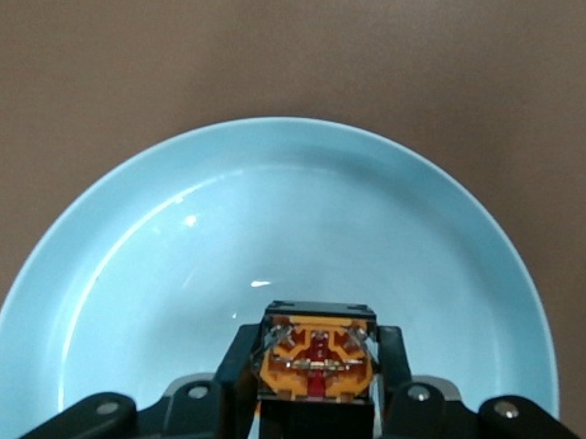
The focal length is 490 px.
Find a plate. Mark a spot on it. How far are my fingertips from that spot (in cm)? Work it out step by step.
Where the fingertips would meet: at (318, 370), depth ≈ 16.4 cm
Plate: at (239, 216), depth ≈ 18.1 cm
Ahead = object depth − fingertip depth = 18.1 − 16.4 = 1.7 cm
Right of the fingertips ≈ -3.0 cm
Down from the fingertips ≈ -5.1 cm
Straight-line distance = √(ahead² + right² + down²) = √(1.7² + (-3.0)² + (-5.1)²) = 6.2 cm
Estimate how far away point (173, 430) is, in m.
0.097
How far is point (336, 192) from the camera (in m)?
0.185
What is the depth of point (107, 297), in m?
0.174
